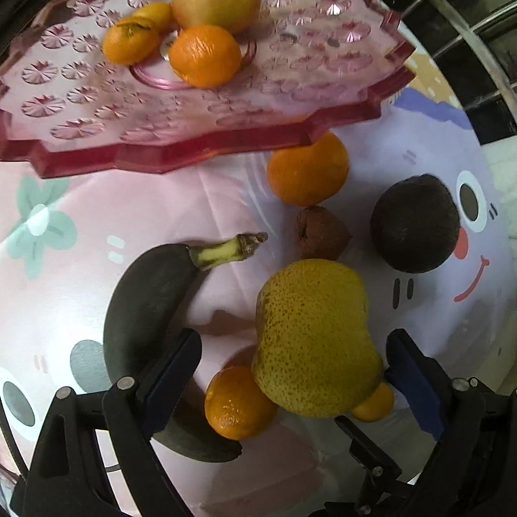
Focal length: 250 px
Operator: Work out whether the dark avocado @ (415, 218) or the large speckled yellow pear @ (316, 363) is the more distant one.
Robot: the dark avocado
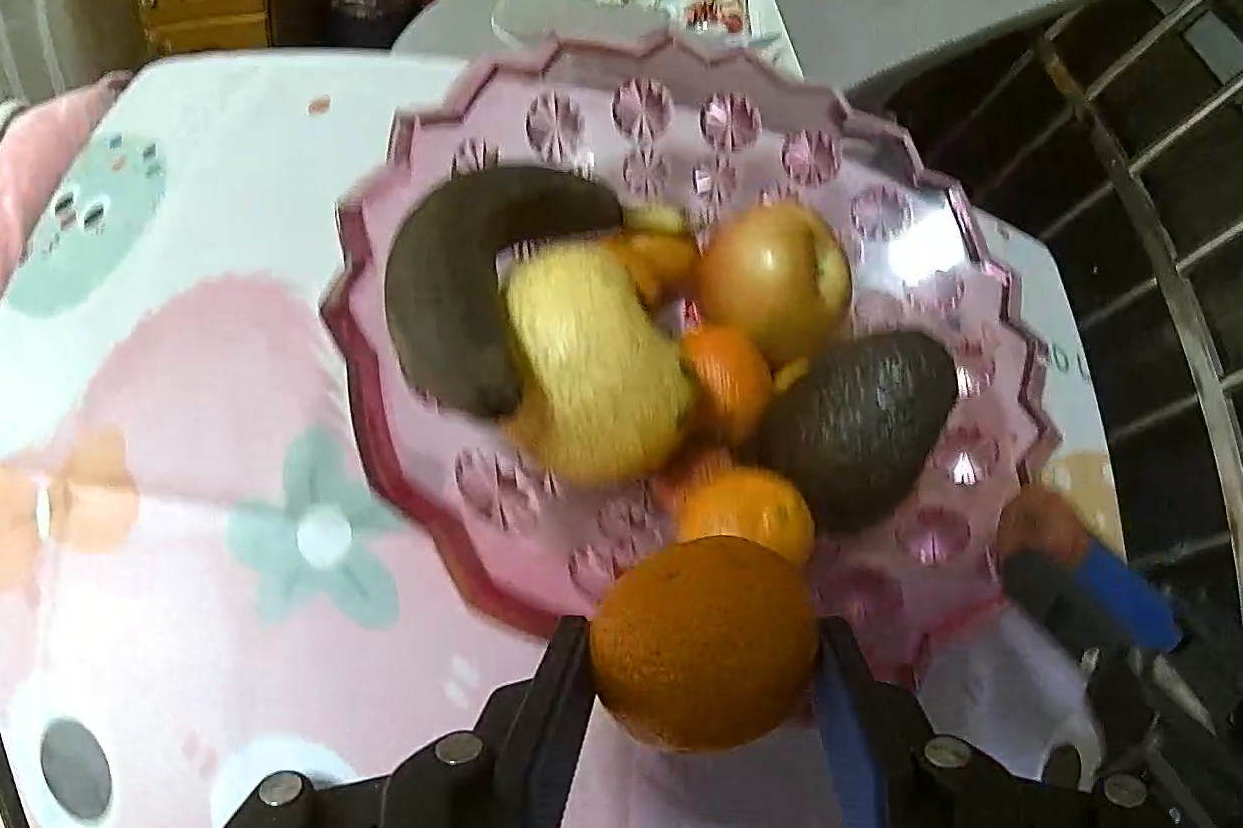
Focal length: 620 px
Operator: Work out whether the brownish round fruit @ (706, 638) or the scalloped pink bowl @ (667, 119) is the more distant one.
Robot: the scalloped pink bowl
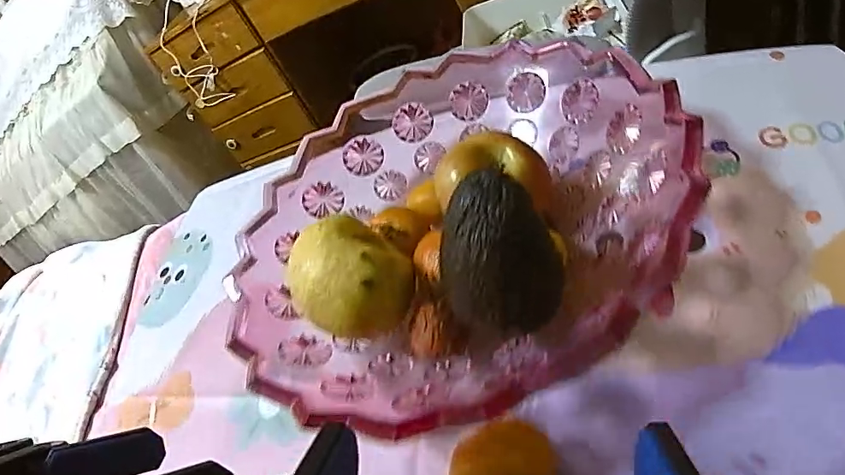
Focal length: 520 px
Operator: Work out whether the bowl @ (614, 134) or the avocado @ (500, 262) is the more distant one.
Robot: the bowl
